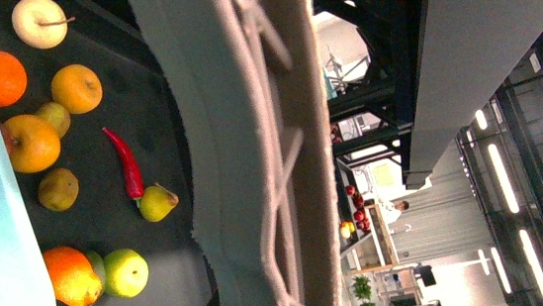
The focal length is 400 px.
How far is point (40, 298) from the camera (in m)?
0.230
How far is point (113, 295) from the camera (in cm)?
63.7
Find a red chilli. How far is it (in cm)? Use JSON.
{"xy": [125, 162], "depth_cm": 76.8}
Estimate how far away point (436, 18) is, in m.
0.327
